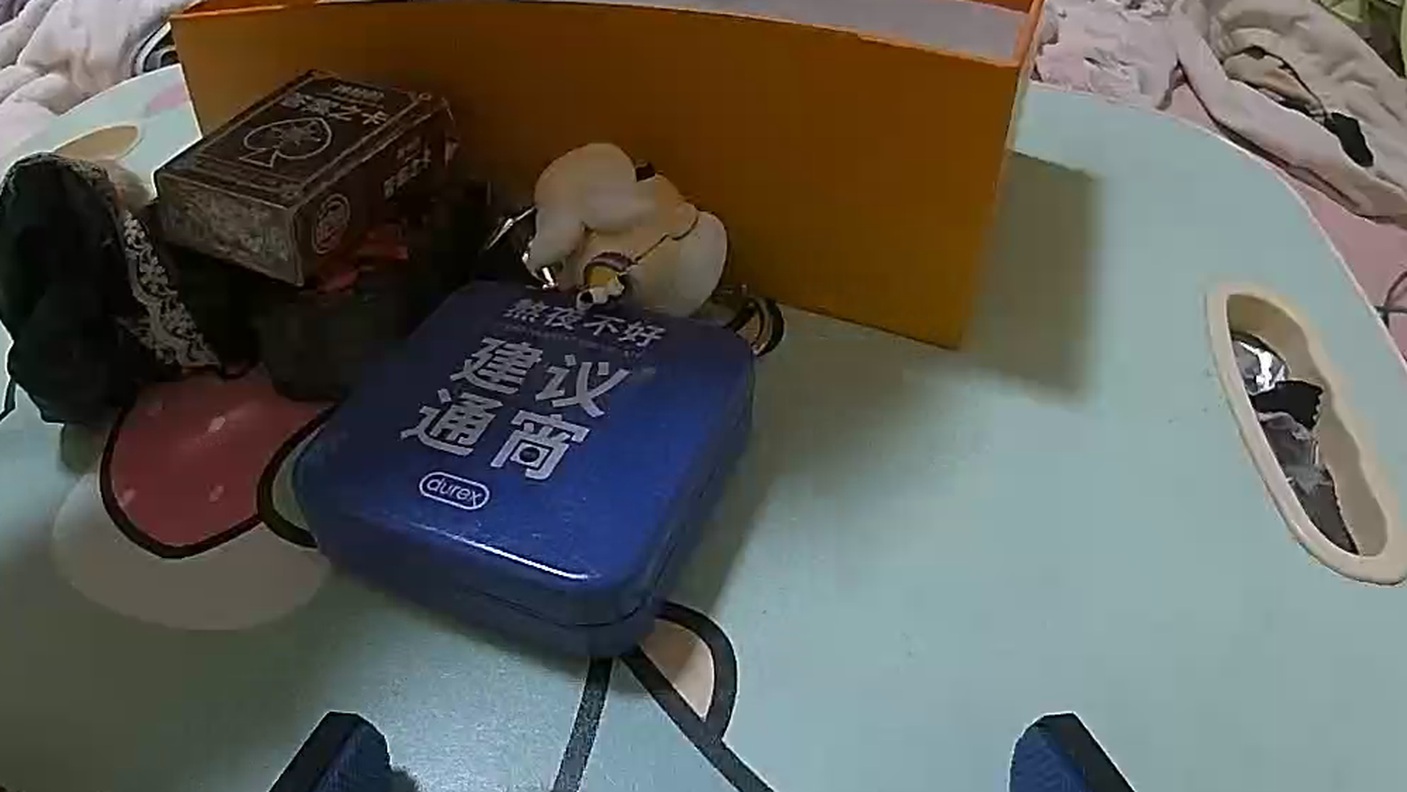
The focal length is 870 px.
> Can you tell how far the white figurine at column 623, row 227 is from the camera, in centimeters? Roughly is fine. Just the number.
16
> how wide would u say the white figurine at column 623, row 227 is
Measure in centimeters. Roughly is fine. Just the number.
4
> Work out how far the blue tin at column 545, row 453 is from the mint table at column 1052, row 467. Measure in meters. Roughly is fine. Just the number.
0.10
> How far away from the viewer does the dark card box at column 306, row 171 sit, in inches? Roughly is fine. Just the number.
6
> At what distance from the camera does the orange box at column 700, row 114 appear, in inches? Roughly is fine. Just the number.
6
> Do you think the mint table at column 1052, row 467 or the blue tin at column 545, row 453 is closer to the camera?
blue tin
